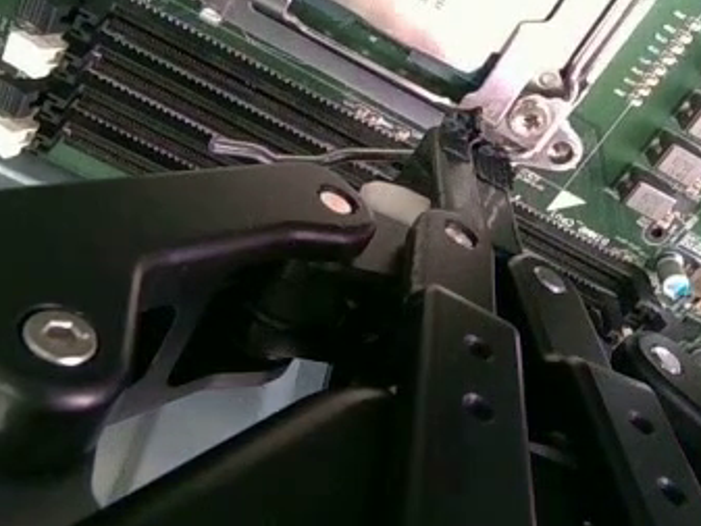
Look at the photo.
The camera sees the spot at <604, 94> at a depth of 17.1 cm.
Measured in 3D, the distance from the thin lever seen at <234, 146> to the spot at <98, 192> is 9.4 cm.
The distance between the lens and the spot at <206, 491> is 7.1 cm.
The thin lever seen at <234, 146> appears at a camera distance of 18.3 cm.
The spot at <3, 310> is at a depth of 7.2 cm.
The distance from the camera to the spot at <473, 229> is 12.3 cm.
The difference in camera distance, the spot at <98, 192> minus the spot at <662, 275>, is -9.7 cm.
